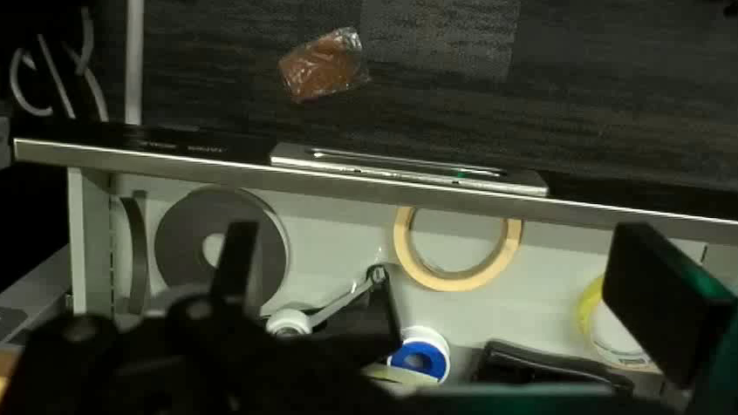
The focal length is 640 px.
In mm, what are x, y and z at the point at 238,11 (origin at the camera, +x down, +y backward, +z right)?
(-388, -1260, -259)

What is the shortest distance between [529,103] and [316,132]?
42.5 cm

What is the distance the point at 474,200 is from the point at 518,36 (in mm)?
858

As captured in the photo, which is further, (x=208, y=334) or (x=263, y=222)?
(x=263, y=222)

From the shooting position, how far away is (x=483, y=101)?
1286mm

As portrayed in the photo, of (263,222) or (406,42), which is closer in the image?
(263,222)

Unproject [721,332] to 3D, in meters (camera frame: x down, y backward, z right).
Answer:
(0.021, -0.109, 0.058)

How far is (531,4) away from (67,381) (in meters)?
1.265

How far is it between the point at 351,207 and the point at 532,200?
0.158 metres

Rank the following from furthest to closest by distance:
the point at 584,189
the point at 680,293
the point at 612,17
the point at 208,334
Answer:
the point at 612,17, the point at 584,189, the point at 680,293, the point at 208,334

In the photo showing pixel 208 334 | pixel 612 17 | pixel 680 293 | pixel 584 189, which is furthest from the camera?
pixel 612 17

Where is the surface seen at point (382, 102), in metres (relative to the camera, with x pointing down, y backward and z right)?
(-0.211, -1.294, 0.026)

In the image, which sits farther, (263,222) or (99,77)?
(99,77)

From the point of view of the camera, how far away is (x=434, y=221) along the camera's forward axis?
1.837ft

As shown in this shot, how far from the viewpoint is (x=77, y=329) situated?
101 millimetres

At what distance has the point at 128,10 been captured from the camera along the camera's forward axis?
1.272 metres

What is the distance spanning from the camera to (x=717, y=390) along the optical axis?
3.56 inches

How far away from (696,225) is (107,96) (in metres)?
1.179

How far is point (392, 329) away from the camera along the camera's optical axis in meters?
0.557

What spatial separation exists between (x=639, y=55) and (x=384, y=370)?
0.955 m

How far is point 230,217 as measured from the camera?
55.5cm

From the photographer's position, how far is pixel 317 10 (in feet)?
4.111

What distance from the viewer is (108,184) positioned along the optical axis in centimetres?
55.3
